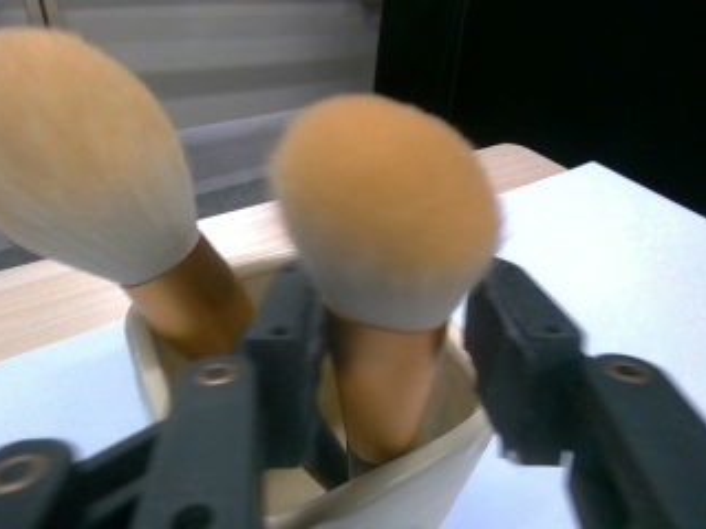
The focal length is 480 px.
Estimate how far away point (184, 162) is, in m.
0.105
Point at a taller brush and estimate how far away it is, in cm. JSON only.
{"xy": [62, 155], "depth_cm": 8.3}
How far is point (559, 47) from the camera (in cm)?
105.4
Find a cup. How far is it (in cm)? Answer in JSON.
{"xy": [433, 448], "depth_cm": 10.6}
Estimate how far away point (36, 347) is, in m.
0.261
